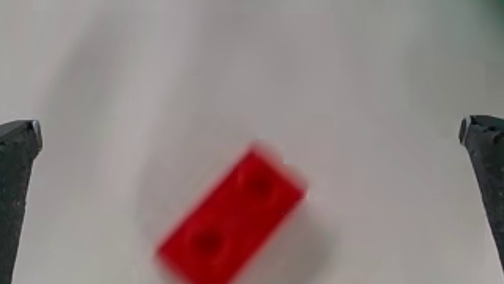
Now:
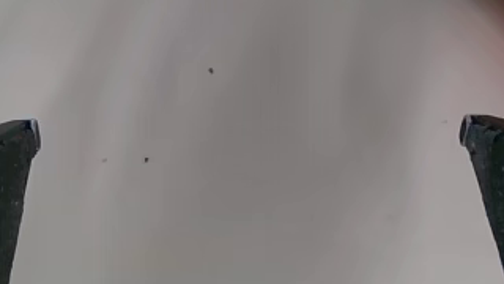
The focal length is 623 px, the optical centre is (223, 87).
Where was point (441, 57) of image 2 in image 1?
out of view
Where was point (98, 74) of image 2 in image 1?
[36, 236]
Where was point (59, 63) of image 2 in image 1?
out of view
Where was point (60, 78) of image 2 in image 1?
out of view
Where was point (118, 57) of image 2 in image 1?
[66, 208]
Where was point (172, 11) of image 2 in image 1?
[147, 133]
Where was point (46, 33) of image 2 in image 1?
out of view
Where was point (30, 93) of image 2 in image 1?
out of view
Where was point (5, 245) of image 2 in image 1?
on the gripper
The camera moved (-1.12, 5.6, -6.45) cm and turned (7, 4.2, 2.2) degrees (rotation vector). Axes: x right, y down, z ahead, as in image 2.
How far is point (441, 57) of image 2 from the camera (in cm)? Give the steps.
In image 1: out of view, so can't triangulate
Estimated depth: about 20.1 cm
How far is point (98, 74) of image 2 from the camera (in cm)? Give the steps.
In image 1: (36, 236)
Lens distortion: small
Without the rotation = (36, 236) rotated by (-7, -4.2, -2.2) degrees = (-16, 333)
Disparity in y = 333 - 74 = 259 px
Pixels from centre = 333 - 87 = 246 px
Depth = (focal length * move down - pixels from centre * move ahead) / disparity = (623 * 5.6 - 246 * (-6.45)) / 259 = (3488.8 - (-1586.7)) / 259 = 5075.5 / 259 = 19.6 cm
